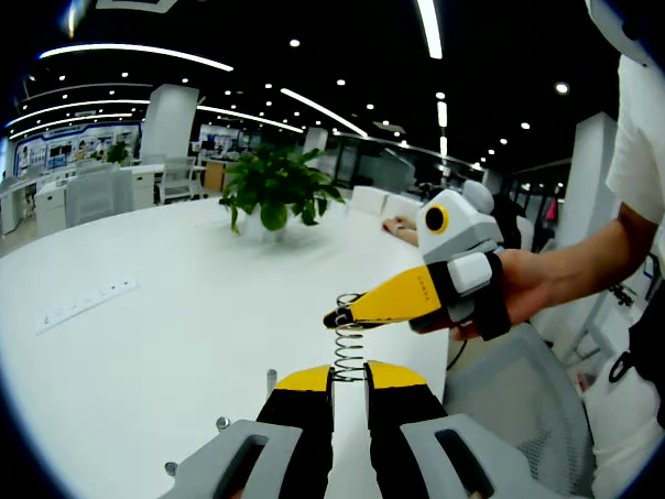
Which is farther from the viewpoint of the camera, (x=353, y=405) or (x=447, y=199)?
(x=353, y=405)

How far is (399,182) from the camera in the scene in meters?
5.247

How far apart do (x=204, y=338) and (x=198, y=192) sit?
10.852ft

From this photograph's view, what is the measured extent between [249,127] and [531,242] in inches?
262.81

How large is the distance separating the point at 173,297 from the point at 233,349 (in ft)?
0.598

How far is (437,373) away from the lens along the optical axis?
32.6 cm

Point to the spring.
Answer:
(346, 347)

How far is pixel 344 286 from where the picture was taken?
554 millimetres

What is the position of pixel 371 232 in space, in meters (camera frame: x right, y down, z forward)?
(0.180, -0.077, 1.067)

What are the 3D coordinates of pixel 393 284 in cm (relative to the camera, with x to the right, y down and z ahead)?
(3.3, 1.9, 12.1)

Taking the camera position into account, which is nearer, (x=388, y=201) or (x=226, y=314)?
(x=226, y=314)

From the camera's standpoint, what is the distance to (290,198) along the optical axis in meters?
0.632

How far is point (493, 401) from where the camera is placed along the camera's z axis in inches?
8.18

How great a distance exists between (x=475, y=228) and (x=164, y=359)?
1.344ft

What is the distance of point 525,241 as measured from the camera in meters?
1.737

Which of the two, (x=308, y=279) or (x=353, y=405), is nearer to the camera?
(x=353, y=405)

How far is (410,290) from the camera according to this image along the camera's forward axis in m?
0.121

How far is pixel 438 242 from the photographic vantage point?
0.670 feet
